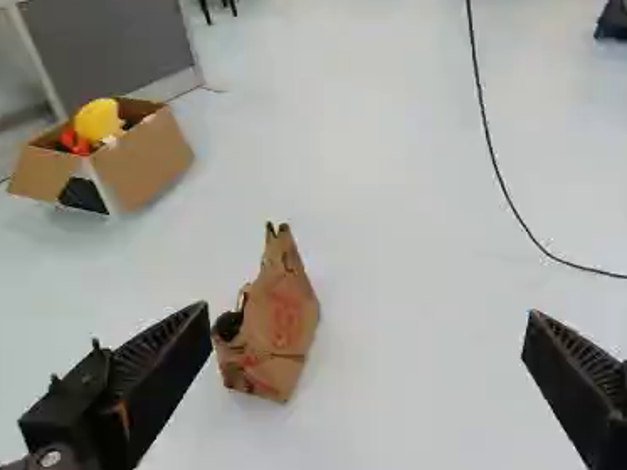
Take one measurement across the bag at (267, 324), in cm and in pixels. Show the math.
Physical size ≈ 40.9 cm
Edges: (242, 392), (297, 244)
Size in the image = √((297 - 242)² + (392 - 244)²) = 158 px
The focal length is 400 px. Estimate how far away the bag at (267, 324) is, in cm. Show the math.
Distance from the camera = focal length × physical size / size in the image = 400 × 40.9 / 158 = 103.5 cm
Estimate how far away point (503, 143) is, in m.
2.118
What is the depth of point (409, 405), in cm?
104.4
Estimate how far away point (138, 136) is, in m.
1.574
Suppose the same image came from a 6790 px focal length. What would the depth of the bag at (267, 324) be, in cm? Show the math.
Distance from the camera = focal length × physical size / size in the image = 6790 × 40.9 / 158 = 1757.7 cm
